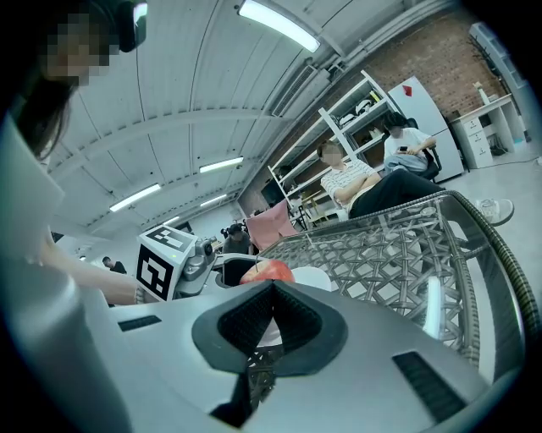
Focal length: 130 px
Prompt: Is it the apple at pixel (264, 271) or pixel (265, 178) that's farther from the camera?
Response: Pixel (265, 178)

